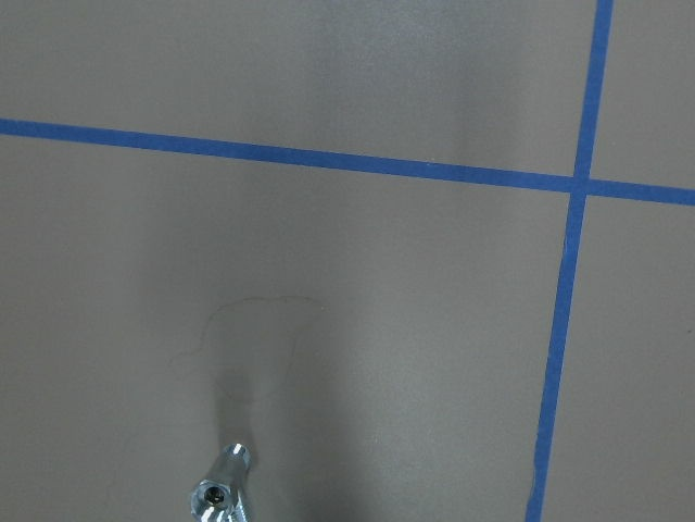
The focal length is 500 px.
In camera coordinates, the point at (304, 308) has a depth of 33.0 cm.
In this image, the depth of the point at (469, 381) is roughly 33.0 cm.
The point at (488, 454) lies at roughly 33.3 cm from the camera.
From the lens, the point at (536, 191) is about 32.0 cm away.
